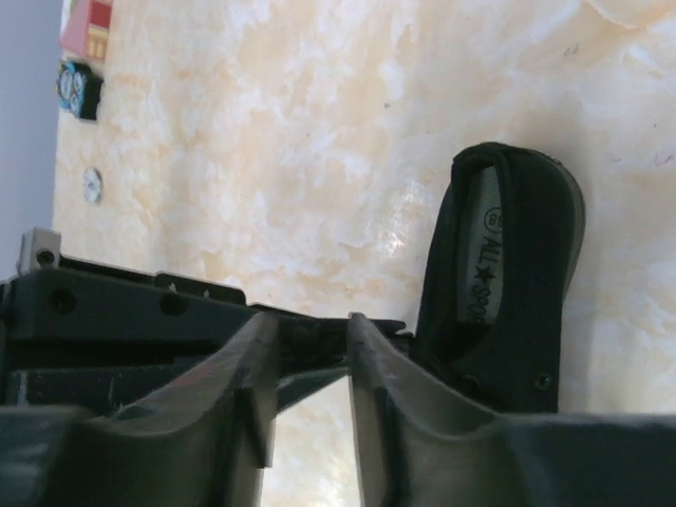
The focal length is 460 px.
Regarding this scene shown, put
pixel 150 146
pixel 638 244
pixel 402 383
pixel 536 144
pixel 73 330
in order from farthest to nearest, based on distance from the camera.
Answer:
pixel 150 146
pixel 536 144
pixel 638 244
pixel 73 330
pixel 402 383

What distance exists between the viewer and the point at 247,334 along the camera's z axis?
0.12 meters

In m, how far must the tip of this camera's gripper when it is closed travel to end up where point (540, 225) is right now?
0.11

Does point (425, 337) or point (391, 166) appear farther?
point (391, 166)

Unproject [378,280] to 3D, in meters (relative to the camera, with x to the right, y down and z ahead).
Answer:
(0.026, 0.017, 0.295)

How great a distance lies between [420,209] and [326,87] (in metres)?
0.11

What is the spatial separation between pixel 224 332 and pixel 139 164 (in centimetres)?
35.5

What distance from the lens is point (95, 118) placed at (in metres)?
0.49

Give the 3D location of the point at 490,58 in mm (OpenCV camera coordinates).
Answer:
(80, -102, 243)

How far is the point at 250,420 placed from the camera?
0.09 metres

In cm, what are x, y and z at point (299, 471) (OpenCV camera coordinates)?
(-3.0, 17.0, 35.2)

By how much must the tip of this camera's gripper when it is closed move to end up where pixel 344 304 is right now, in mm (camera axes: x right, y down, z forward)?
(13, 13, 164)

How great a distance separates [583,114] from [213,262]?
29.2 centimetres

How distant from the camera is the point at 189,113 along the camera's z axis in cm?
39.5

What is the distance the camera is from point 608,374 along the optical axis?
222 mm

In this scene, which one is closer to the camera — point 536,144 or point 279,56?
point 536,144

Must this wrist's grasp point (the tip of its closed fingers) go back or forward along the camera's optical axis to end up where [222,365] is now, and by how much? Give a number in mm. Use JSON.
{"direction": "back", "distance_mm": 54}

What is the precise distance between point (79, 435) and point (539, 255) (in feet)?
0.62

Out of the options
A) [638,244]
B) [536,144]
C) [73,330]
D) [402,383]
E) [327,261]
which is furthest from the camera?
[327,261]

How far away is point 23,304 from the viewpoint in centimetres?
12.9

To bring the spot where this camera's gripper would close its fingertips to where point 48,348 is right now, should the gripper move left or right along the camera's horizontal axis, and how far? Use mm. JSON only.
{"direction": "left", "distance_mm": 77}

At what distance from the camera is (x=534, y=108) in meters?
0.23

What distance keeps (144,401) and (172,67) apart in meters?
0.40

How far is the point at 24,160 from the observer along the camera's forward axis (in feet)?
1.89

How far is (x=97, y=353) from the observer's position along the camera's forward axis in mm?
137

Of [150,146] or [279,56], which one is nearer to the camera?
[279,56]

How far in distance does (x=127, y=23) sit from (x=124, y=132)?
0.343 feet
